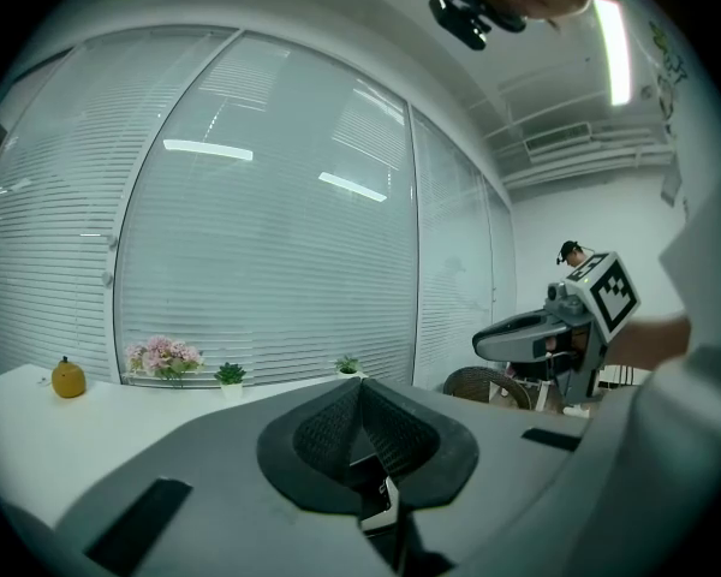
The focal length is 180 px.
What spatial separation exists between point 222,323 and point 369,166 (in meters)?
0.780

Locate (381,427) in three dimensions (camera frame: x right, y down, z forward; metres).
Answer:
(0.012, 0.074, 0.083)

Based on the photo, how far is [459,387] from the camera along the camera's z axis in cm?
81.8

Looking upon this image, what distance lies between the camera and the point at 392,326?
2.370ft

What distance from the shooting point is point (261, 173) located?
0.458 meters

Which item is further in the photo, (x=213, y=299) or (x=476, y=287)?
(x=476, y=287)

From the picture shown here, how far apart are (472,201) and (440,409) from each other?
5.212ft

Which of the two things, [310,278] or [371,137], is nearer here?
[310,278]

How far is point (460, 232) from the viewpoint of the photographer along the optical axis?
105.2cm

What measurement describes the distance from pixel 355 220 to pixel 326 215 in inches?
4.42

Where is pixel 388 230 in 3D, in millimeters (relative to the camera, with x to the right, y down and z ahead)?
(117, -241, 726)

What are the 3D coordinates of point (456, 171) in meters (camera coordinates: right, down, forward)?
(0.691, -0.847, 1.102)

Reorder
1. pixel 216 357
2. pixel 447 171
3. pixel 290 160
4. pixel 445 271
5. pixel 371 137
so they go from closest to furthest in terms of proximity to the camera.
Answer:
pixel 216 357 < pixel 290 160 < pixel 371 137 < pixel 445 271 < pixel 447 171

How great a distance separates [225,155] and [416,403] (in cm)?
70.0

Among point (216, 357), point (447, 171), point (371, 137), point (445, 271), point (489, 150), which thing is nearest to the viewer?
point (216, 357)

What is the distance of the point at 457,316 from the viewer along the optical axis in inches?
39.14

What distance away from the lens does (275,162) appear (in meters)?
0.481

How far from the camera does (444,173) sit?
3.286 feet

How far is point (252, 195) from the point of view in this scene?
448mm

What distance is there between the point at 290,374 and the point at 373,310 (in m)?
0.361

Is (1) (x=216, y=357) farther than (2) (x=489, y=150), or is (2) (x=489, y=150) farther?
(2) (x=489, y=150)

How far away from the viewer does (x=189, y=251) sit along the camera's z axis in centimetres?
35.7

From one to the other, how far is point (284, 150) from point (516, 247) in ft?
8.336
